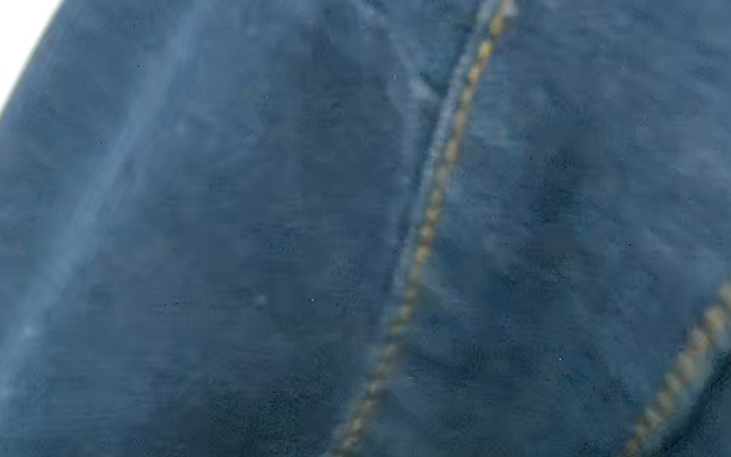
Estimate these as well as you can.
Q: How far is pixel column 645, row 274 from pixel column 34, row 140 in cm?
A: ~10.7 centimetres
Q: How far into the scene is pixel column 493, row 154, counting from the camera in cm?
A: ~8.3 centimetres
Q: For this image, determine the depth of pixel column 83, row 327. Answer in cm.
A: ~10.4 centimetres
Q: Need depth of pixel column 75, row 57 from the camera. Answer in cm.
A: ~12.5 centimetres
